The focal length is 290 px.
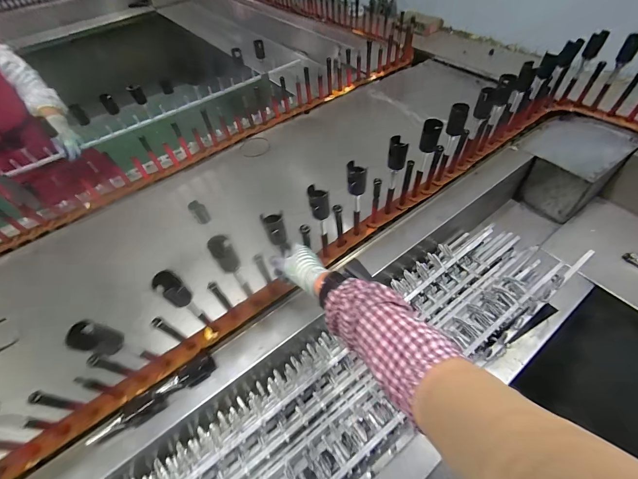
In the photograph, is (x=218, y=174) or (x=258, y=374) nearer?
(x=258, y=374)

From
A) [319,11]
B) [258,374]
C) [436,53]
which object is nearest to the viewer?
[258,374]

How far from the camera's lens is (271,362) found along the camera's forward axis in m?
0.699

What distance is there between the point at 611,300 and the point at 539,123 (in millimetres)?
598

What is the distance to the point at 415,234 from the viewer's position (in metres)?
0.849

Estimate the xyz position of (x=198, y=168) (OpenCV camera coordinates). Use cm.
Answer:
(-43.1, -25.5, 105.4)

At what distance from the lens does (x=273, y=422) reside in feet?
2.013

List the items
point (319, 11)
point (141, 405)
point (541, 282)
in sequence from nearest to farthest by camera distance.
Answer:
1. point (141, 405)
2. point (541, 282)
3. point (319, 11)

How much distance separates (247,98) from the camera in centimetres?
103.9

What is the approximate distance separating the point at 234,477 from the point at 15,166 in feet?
4.177

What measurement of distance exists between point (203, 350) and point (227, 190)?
1.922ft

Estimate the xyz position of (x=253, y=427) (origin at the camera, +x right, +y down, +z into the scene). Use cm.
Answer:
(-13.0, 37.0, 58.2)

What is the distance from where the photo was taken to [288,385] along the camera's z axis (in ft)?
2.115

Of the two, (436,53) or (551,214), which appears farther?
(436,53)

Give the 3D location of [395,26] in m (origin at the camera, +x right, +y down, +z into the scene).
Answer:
(0.368, -1.023, 1.419)

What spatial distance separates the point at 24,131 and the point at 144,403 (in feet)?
3.531

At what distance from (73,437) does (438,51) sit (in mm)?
1815

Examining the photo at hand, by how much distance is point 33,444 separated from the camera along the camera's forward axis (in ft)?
1.715

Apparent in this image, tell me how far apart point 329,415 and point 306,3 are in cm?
216.9

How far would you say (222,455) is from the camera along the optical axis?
0.555 meters

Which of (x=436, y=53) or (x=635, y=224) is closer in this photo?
(x=635, y=224)

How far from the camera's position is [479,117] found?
0.782 metres

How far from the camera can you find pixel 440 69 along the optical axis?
1.333 metres
